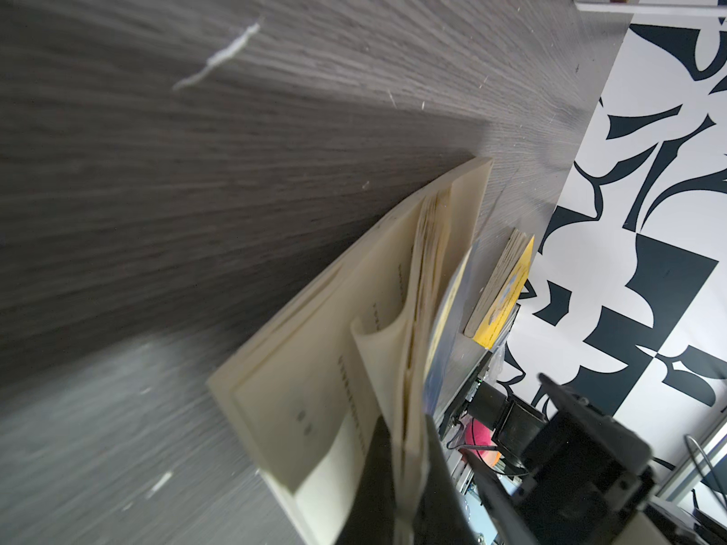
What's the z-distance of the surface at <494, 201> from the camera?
The surface at <494, 201> sits about 256 millimetres away.
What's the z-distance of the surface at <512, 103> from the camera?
The surface at <512, 103> sits about 197 millimetres away.
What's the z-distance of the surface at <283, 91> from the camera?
The surface at <283, 91> sits about 79 millimetres away.
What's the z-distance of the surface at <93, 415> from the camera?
The surface at <93, 415> sits about 81 millimetres away.
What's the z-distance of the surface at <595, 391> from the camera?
The surface at <595, 391> sits about 688 millimetres away.
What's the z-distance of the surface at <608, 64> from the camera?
The surface at <608, 64> sits about 437 millimetres away.
